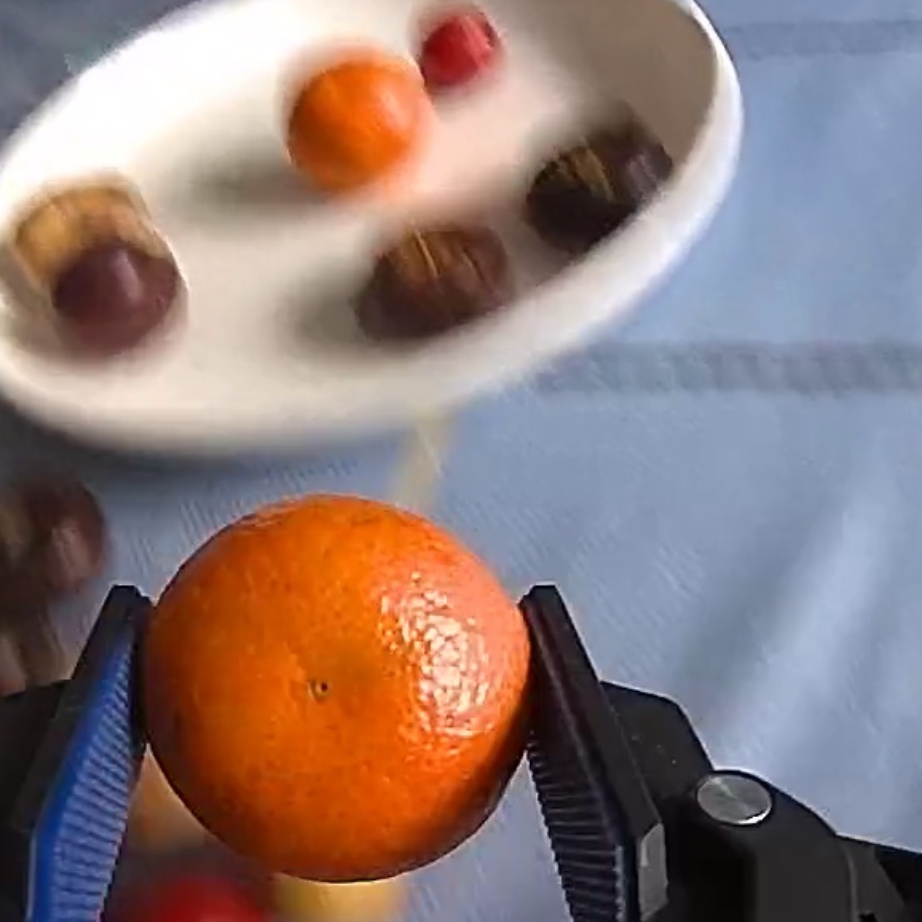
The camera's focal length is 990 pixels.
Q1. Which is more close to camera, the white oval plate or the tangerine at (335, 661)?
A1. the tangerine

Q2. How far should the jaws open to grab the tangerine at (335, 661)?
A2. approx. 4.2cm

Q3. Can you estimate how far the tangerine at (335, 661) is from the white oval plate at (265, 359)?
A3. approx. 17.8cm

